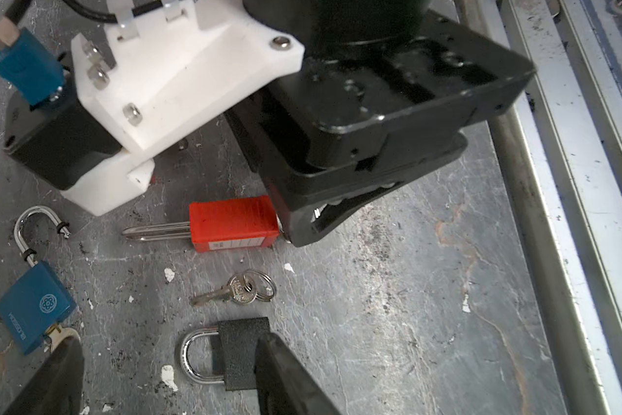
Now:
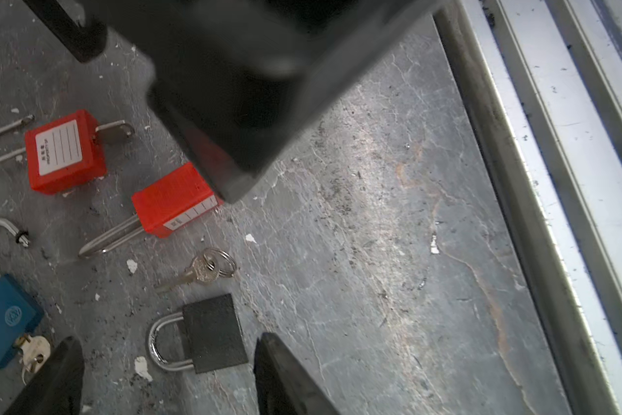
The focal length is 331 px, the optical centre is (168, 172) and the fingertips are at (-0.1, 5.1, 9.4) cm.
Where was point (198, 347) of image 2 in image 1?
[229, 364]
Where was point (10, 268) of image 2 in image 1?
[46, 256]
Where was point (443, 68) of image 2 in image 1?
[486, 140]
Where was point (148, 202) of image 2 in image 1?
[204, 215]
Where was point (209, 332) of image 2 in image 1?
[243, 351]
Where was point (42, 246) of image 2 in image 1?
[81, 241]
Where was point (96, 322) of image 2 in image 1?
[127, 323]
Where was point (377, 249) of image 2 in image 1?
[410, 299]
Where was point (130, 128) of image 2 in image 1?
[184, 142]
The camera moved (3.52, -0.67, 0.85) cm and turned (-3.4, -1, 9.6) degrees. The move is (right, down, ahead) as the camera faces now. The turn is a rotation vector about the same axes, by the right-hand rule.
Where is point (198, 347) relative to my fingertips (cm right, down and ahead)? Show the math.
In image 1: (229, 364)
Lens distortion: small
Without the rotation = (229, 364) rotated by (3.4, 1, -9.6) degrees = (262, 327)
Disparity in x = 262 - 198 = 64 px
Pixels from centre = 262 - 168 = 94 px
Depth = (focal length * move right - pixels from centre * move ahead) / disparity = (331 * 3.52 - 94 * 0.85) / 64 = (1165.12 - 79.9) / 64 = 1085.22 / 64 = 17.0 cm
Right of the camera ~ 1.5 cm
Down from the camera ~ 8.4 cm
Offset = (right, down, depth) - fingertips = (1.5, 8.4, 17.0) - (-0.1, 5.1, 9.4) = (1.6, 3.3, 7.6) cm
If I closed now, would that point be between the fingertips? no
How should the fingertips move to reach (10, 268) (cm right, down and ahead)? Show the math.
In image 1: (46, 256)
Lens distortion: small
Without the rotation = (46, 256) rotated by (3.4, 1, -9.6) degrees = (68, 253)
Disparity in x = 68 - 10 = 58 px
Pixels from centre = 68 - 168 = -100 px
Depth = (focal length * move right - pixels from centre * move ahead) / disparity = (331 * 3.52 - (-100) * 0.85) / 58 = (1165.12 - (-85)) / 58 = 1250.12 / 58 = 21.6 cm
Right of the camera ~ -10.4 cm
Down from the camera ~ 5.9 cm
Offset = (right, down, depth) - fingertips = (-10.4, 5.9, 21.6) - (-0.1, 5.1, 9.4) = (-10.3, 0.8, 12.2) cm
If I closed now, would that point be between the fingertips? no
